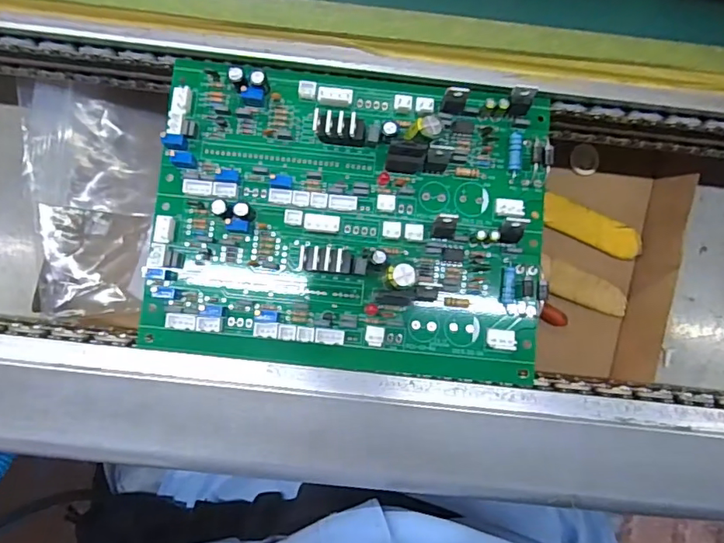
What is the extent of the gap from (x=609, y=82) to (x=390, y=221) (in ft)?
0.40

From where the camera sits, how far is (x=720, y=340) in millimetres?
351

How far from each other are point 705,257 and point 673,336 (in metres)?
0.06

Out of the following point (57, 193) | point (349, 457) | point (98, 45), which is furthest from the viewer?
point (57, 193)

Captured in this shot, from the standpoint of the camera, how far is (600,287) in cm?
33.8

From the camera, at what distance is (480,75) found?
24.0 centimetres

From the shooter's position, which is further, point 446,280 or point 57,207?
point 57,207

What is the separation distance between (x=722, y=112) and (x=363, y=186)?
0.17 metres

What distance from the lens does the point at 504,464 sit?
223 mm

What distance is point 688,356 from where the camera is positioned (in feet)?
1.14

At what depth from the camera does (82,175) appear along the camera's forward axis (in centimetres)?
29.9

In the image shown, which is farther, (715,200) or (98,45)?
(715,200)

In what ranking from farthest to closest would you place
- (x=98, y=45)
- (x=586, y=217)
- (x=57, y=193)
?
(x=586, y=217)
(x=57, y=193)
(x=98, y=45)

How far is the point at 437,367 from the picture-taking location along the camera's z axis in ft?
0.78

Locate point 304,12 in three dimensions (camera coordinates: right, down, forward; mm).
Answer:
(-26, -116, 227)

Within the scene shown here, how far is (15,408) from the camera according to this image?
0.681 feet

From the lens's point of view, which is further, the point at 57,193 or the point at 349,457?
the point at 57,193

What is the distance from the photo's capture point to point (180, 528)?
333 millimetres

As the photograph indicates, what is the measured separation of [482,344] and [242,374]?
108 mm

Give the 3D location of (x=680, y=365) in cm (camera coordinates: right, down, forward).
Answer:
(20.9, 6.1, 34.6)

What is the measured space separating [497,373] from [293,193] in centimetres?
12.4

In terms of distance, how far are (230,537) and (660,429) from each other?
248mm

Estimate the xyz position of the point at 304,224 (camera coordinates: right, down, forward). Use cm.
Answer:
(-2.6, -2.1, 23.1)
